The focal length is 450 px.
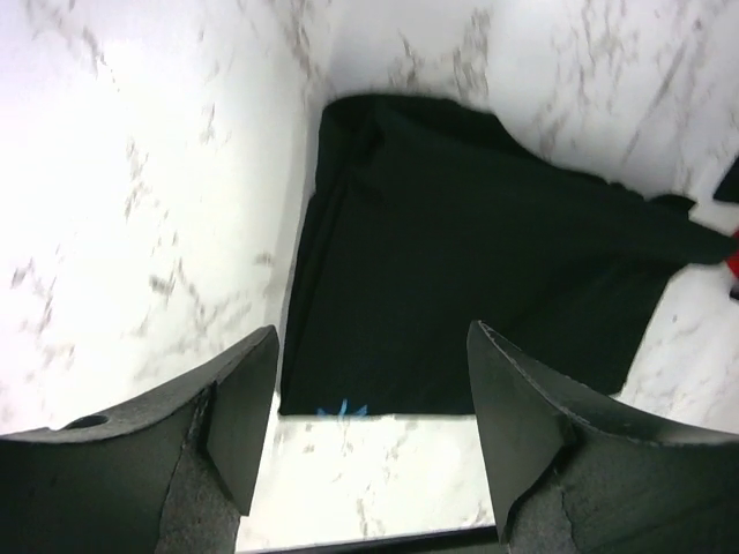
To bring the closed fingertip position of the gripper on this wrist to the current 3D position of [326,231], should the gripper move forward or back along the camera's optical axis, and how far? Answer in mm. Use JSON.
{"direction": "forward", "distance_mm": 113}

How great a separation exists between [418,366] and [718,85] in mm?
303

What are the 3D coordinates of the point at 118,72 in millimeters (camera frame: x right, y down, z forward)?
(-123, -99, 213)

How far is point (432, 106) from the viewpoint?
0.257 metres

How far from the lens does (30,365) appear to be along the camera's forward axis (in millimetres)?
270

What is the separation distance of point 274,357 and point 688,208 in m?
0.344

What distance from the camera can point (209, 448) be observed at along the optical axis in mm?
86

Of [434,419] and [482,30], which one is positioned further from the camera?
[434,419]

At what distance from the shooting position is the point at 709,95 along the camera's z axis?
1.079 feet

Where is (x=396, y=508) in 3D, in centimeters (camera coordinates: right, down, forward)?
(2.2, 23.8, 46.7)

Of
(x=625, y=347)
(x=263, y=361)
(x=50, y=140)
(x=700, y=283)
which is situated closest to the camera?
(x=263, y=361)

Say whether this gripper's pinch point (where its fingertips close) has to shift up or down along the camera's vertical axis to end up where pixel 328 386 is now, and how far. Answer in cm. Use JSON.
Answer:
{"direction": "down", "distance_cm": 6.0}

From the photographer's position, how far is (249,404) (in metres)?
0.113

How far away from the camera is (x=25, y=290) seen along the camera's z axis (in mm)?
248

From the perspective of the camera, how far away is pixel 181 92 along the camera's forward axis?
22.6 centimetres

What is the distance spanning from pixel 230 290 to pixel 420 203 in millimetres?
131

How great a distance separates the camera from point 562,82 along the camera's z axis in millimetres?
288

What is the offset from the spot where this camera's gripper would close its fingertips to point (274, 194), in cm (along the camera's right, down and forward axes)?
(-5.8, -6.8, 11.7)

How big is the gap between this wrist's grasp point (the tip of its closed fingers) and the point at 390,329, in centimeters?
18.0

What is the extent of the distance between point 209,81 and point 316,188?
0.253ft

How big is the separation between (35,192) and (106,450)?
0.231 metres

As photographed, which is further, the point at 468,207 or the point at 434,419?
the point at 434,419

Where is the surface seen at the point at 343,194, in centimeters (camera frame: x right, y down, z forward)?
(-1.8, -4.7, 25.3)

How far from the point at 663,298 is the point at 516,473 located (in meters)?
0.416

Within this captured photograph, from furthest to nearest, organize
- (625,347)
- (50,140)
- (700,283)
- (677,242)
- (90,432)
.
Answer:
(700,283), (625,347), (677,242), (50,140), (90,432)

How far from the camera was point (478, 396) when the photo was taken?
0.134m
